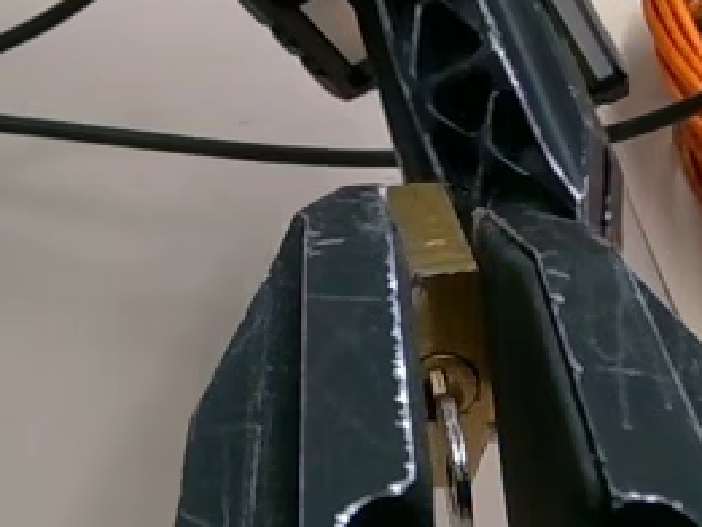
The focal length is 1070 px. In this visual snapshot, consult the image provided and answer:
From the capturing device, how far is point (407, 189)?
0.109 m

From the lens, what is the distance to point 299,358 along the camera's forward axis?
0.233ft

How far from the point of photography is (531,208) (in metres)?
0.132

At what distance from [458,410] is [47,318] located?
0.780 ft

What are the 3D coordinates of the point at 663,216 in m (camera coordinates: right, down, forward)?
(0.132, -0.021, 0.444)

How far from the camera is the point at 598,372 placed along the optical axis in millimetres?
69

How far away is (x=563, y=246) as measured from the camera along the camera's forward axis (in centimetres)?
8.3

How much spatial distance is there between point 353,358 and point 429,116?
0.249 ft

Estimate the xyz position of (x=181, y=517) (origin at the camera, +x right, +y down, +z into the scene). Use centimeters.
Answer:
(-1.0, 1.5, 6.5)

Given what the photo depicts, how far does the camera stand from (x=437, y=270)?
3.70 inches

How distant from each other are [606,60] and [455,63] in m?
0.070

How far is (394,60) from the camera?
14.6 cm

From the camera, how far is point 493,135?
13.5cm

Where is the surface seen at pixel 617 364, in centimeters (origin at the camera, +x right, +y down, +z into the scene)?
(1.8, 0.6, 7.0)

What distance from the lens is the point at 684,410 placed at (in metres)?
0.068
